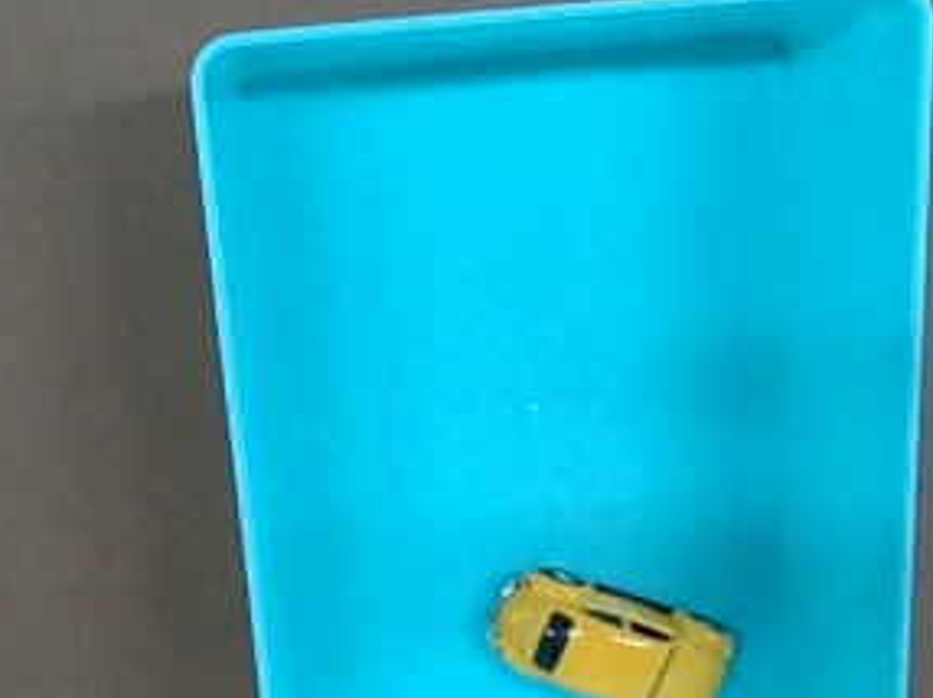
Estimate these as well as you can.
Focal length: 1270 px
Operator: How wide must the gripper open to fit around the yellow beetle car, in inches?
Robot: The yellow beetle car is roughly 1.8 inches across.
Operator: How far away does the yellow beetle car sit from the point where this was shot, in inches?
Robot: The camera sees the yellow beetle car at a depth of 21.0 inches.
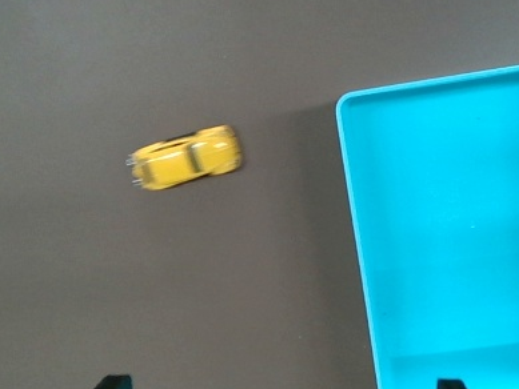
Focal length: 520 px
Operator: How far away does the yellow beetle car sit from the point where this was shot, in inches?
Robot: The camera sees the yellow beetle car at a depth of 20.5 inches.
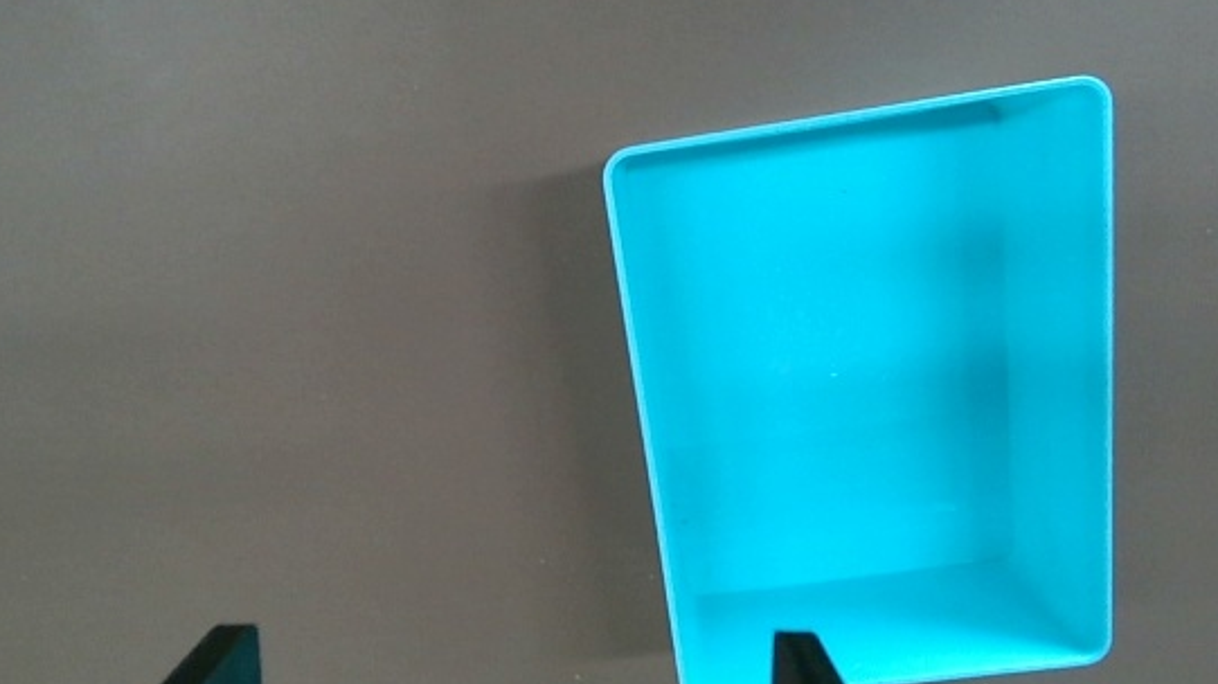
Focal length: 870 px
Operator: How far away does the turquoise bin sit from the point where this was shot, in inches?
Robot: The camera sees the turquoise bin at a depth of 20.9 inches.
